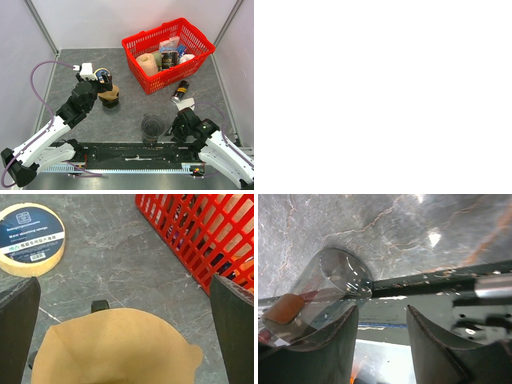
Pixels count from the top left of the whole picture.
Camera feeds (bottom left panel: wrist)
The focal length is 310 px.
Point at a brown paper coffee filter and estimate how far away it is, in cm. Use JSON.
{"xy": [113, 360], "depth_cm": 26.4}
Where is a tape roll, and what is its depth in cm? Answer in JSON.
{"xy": [27, 238], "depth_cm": 43.2}
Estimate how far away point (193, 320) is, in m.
0.467
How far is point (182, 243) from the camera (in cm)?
48.1
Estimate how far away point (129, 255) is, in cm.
50.2
